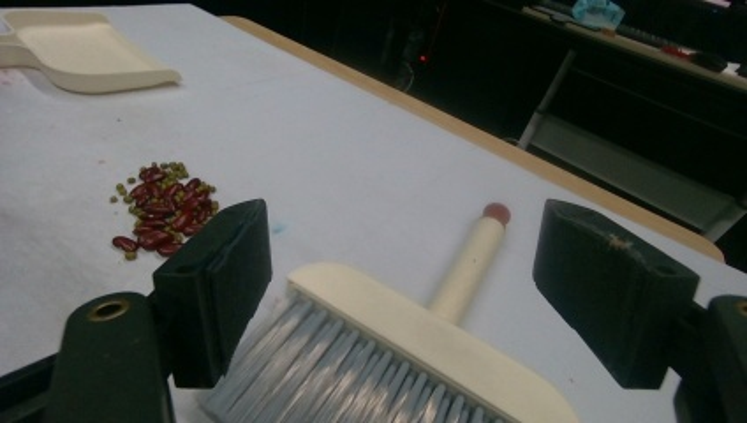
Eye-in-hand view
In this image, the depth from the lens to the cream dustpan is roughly three hundred ninety millimetres.
